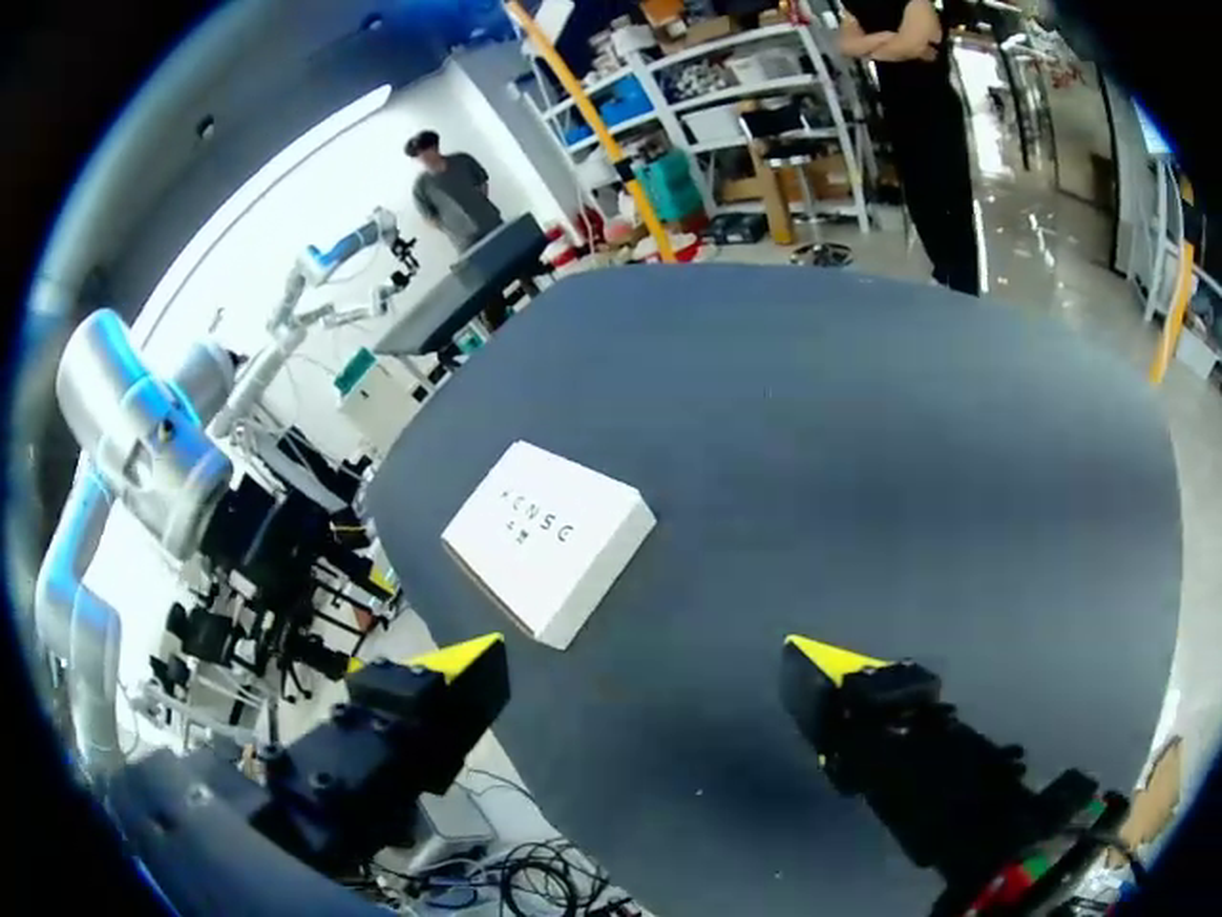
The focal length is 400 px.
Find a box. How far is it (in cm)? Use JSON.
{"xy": [548, 533], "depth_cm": 35.7}
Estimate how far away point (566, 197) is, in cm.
287.8
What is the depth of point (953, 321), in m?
0.33
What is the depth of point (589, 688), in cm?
29.4
